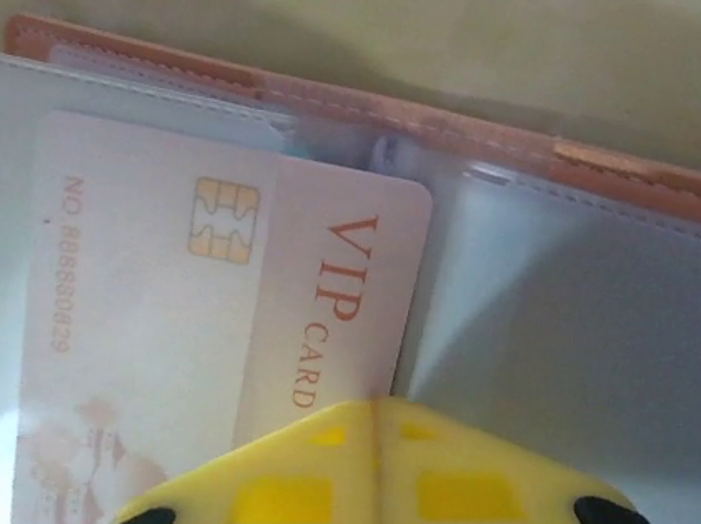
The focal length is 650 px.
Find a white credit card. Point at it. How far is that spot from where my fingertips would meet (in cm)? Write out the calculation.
Where the fingertips would meet: pixel (373, 431), depth ~ 9.3 cm
White credit card: pixel (220, 288), depth ~ 9.3 cm
Forward = object depth - fingertip depth = 9.3 - 9.3 = 0.0 cm
Right of the fingertips ~ -2.2 cm
Down from the fingertips ~ -2.1 cm
Distance = sqrt(forward**2 + right**2 + down**2) = sqrt(0.0**2 + (-2.2)**2 + (-2.1)**2) = 3.0 cm
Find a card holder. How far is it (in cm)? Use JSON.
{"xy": [673, 330], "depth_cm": 8.1}
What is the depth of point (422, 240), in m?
0.09
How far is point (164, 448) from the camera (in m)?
0.10
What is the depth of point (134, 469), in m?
0.10
